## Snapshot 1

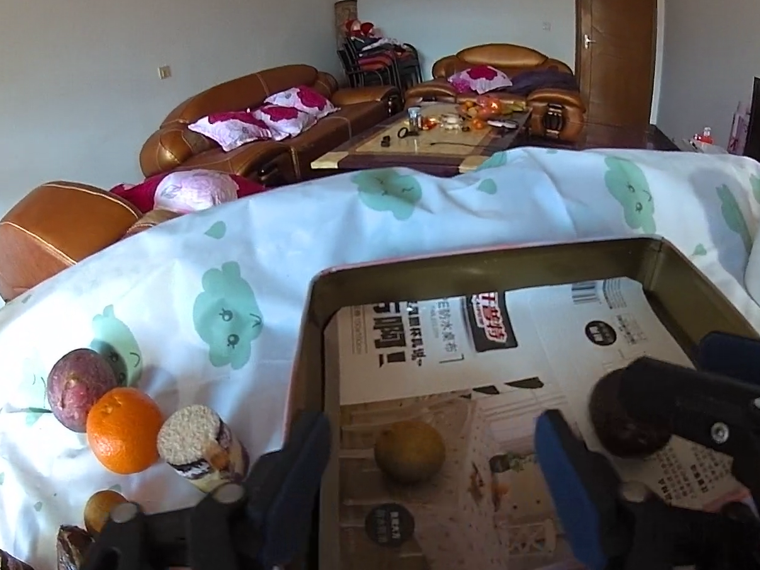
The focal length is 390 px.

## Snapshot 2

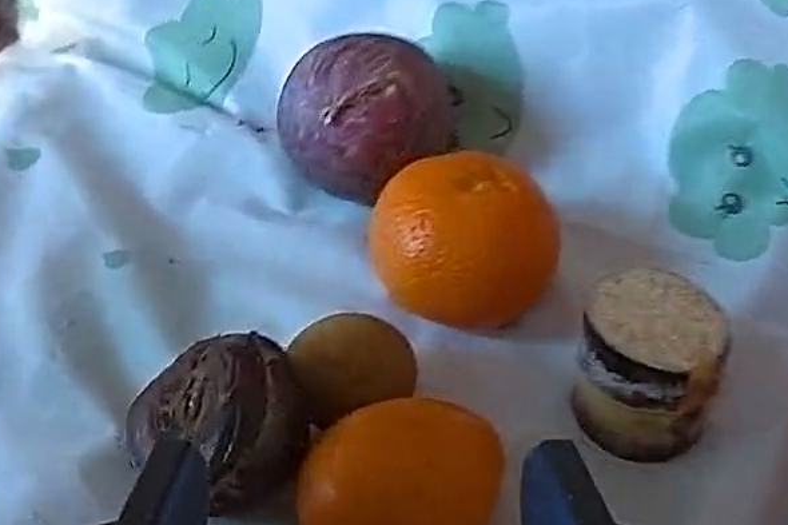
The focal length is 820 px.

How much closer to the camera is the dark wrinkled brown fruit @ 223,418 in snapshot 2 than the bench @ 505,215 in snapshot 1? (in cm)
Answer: 7
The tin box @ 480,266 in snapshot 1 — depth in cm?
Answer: 20
